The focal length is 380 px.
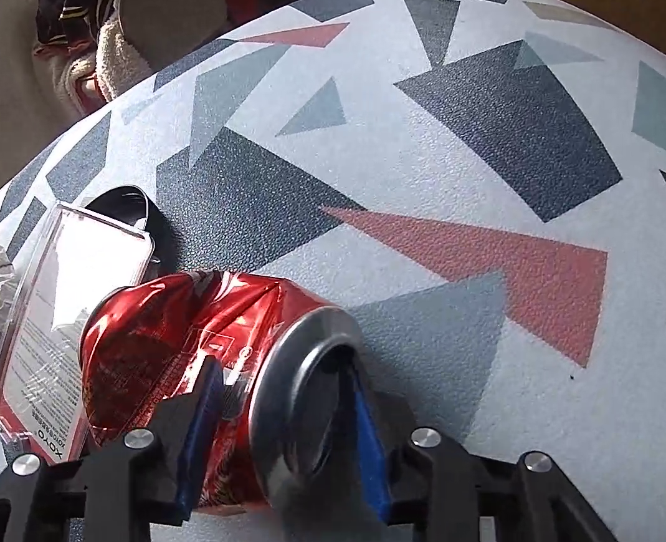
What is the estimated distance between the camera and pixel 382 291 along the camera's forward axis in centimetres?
16.1

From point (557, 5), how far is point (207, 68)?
0.365 meters

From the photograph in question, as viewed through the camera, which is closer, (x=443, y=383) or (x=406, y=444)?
(x=406, y=444)

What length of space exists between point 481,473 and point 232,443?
66 millimetres

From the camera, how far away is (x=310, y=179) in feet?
0.683

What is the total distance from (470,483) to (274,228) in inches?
6.18

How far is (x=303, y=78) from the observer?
0.882 feet

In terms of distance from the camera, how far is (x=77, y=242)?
18.2 cm

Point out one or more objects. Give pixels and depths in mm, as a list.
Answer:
- crushed red can (182,347): 125 mm
- patterned table (469,154): 186 mm

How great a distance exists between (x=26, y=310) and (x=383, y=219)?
22.0 cm

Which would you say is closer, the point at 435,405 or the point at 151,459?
the point at 151,459

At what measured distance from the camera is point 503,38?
236 millimetres

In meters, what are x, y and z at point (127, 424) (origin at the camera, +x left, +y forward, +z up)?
(0.074, 0.118, -0.057)

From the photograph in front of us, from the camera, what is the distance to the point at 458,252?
0.161 meters

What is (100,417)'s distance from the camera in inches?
4.58

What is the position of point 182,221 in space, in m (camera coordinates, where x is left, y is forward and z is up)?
(0.092, 0.221, 0.031)

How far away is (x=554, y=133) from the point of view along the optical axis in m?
0.178

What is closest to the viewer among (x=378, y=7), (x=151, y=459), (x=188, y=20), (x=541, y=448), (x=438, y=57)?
(x=151, y=459)
